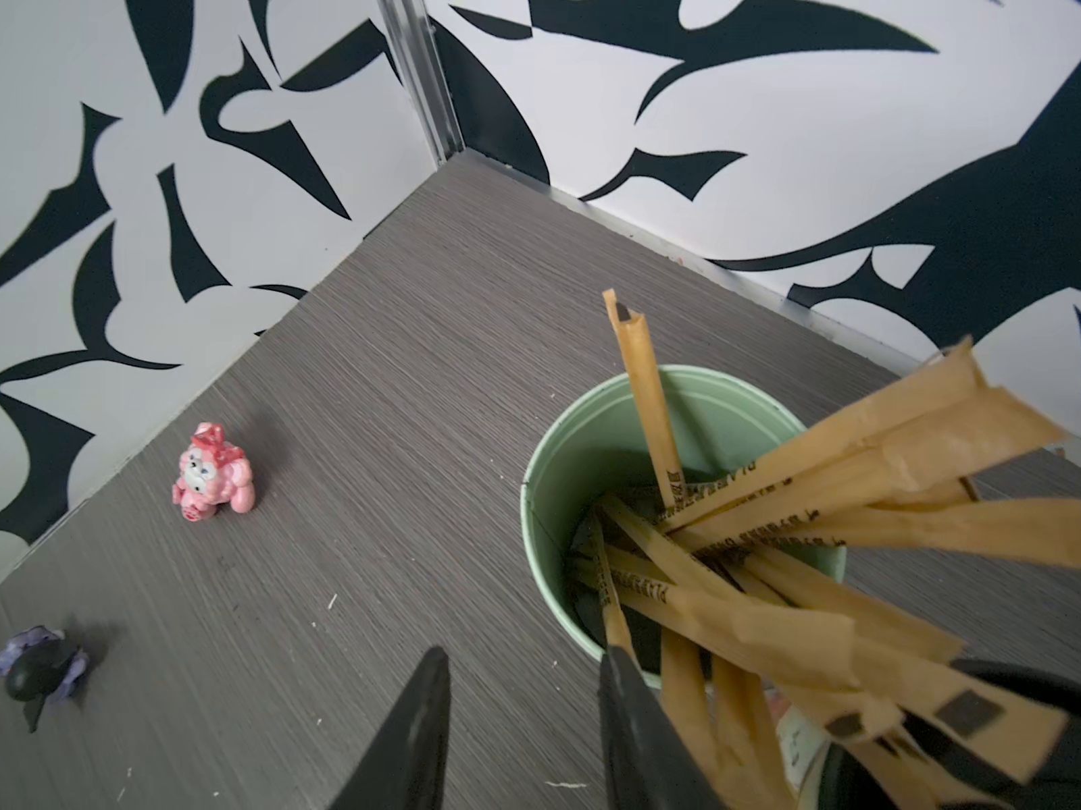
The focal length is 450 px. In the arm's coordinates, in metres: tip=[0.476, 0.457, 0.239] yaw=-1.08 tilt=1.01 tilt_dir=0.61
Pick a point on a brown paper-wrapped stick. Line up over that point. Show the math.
Brown paper-wrapped stick: at (990, 428)
Where the gripper would land: (598, 689)
Error right in the image ≈ 0.101 m
Error up in the image ≈ 0.042 m
Image right, in the arm's axes = (cos(yaw), sin(yaw)) = (cos(-1.08), sin(-1.08)) = (0.471, -0.882)
Image up, in the arm's axes = (-sin(yaw), cos(yaw)) = (0.882, 0.471)
Move = error right × image right + error up × image up = 0.101 × (0.471, -0.882) + 0.042 × (0.882, 0.471) = (0.085, -0.069) m
New position = tip + move = (0.476, 0.457) + (0.085, -0.069) = (0.561, 0.388) m
Length of the move = √(0.085² + (-0.069)²) = 0.109 m
Lined up already (within 0.02 m)? 0.109 ≥ 0.02, so no
